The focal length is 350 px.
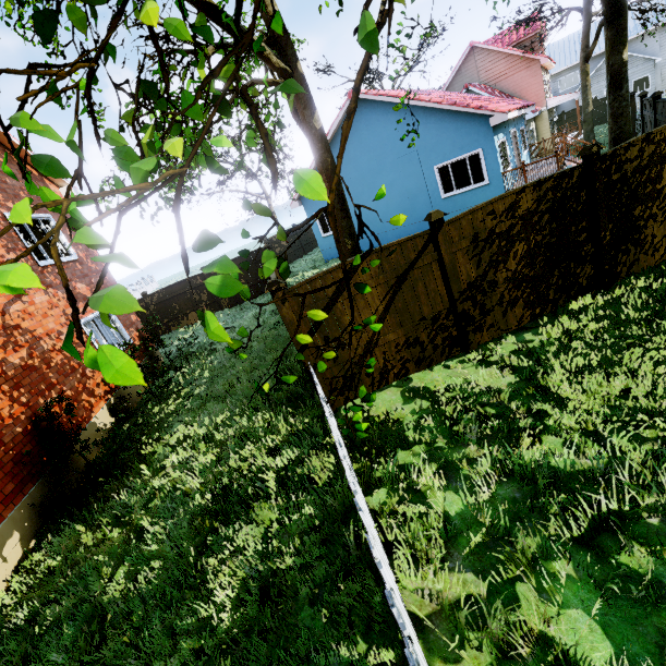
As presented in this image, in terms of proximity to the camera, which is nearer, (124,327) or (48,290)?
(48,290)

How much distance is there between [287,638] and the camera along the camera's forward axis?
3237mm

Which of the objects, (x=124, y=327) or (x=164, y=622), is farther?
(x=124, y=327)

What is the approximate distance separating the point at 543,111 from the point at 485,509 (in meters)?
32.2

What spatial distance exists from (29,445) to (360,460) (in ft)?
20.8

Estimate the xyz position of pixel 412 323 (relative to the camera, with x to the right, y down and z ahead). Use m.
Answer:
(1.40, -0.18, 6.10)

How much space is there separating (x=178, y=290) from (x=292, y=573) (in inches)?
640

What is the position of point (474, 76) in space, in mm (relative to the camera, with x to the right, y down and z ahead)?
(11063, -19988, 26762)

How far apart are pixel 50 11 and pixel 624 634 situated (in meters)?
4.76

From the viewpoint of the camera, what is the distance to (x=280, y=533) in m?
4.31

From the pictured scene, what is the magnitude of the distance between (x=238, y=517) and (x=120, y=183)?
4.24 m

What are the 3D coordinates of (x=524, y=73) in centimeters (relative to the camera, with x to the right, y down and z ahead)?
(1410, -1907, 2517)

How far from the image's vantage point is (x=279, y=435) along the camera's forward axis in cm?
603

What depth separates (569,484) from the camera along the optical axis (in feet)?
11.5

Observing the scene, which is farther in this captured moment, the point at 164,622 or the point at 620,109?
the point at 620,109

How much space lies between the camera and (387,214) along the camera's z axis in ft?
56.3

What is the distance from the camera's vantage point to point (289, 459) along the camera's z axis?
5404mm

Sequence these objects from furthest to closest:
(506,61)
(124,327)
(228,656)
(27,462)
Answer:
(506,61), (124,327), (27,462), (228,656)

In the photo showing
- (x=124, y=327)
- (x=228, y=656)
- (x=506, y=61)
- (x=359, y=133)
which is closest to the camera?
(x=228, y=656)

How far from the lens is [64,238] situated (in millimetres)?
10511

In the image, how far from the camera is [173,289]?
17452 millimetres

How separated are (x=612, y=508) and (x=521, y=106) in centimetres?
1755

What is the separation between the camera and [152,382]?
39.3ft
